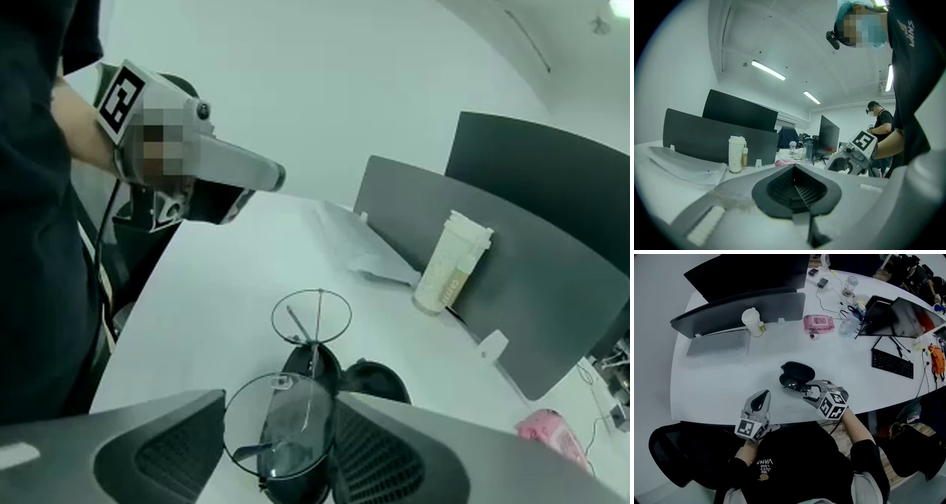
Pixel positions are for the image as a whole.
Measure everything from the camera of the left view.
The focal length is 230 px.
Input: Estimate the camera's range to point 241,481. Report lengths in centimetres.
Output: Approx. 11.9 cm
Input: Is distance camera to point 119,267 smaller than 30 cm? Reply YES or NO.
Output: NO
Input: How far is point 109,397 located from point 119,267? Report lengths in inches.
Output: Approx. 18.4 in
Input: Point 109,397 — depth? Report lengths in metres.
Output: Approx. 0.132 m
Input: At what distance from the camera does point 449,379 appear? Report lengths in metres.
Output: Approx. 0.291 m
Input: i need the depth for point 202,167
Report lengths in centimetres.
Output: Approx. 16.2 cm
